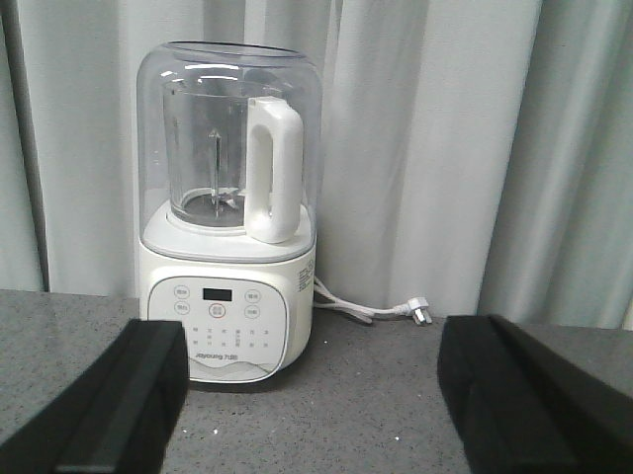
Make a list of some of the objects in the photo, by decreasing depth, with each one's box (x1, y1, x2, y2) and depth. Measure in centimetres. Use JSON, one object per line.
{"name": "gray curtain", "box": [8, 0, 633, 327], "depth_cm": 64.8}
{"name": "white blender", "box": [137, 42, 322, 383], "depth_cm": 53.1}

